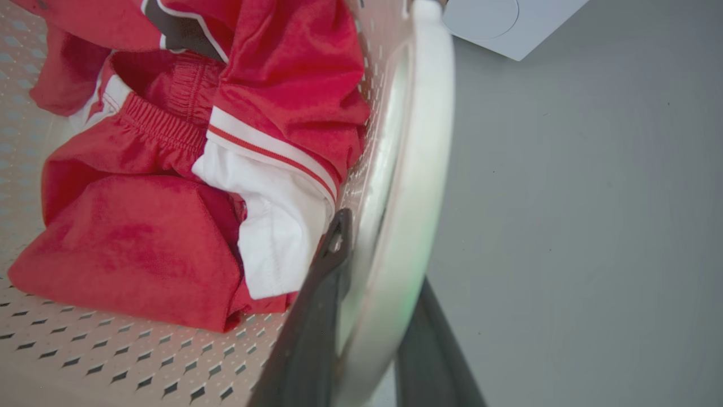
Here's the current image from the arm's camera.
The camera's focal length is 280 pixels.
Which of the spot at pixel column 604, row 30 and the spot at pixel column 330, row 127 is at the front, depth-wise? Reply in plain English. The nearer one is the spot at pixel column 330, row 127.
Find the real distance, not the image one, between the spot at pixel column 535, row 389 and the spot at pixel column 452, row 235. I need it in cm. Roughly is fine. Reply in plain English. Straight line: 27cm.
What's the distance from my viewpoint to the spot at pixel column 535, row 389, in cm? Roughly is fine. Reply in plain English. Depth: 42cm.
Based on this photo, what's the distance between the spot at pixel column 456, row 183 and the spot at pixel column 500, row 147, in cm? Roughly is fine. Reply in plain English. Close to 10cm.
